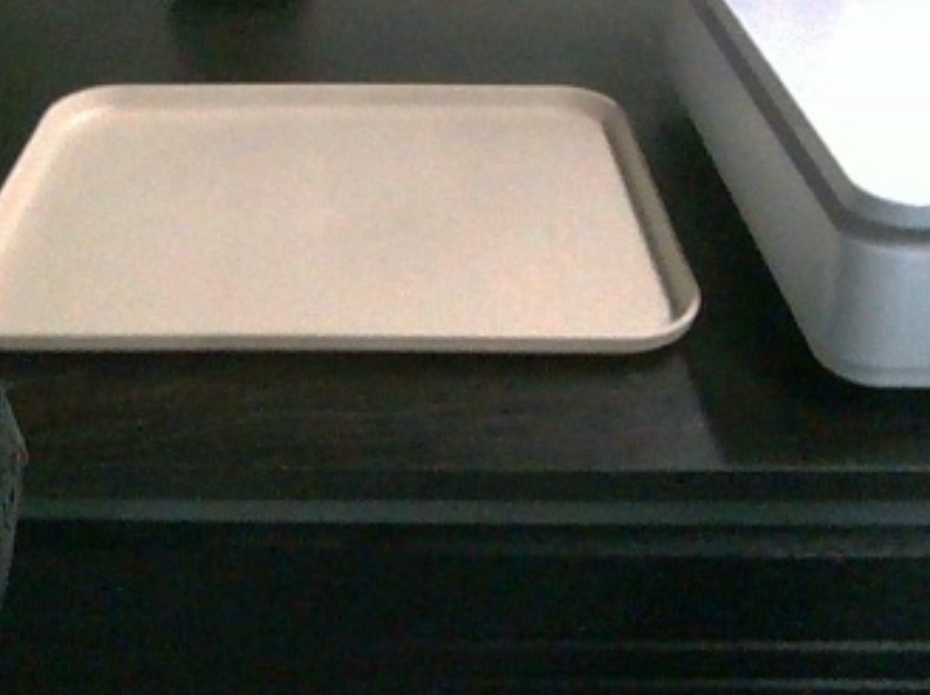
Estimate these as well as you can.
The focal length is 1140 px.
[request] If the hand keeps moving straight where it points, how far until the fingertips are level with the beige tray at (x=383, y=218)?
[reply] Measured along the approach axis, the fingertips are short of the beige tray at (x=383, y=218) by 0.364 metres.
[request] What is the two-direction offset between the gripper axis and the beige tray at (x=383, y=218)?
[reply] The sideways and vertical offset from the gripper's axis to the beige tray at (x=383, y=218) is 0.006 metres to the left and 0.206 metres down.
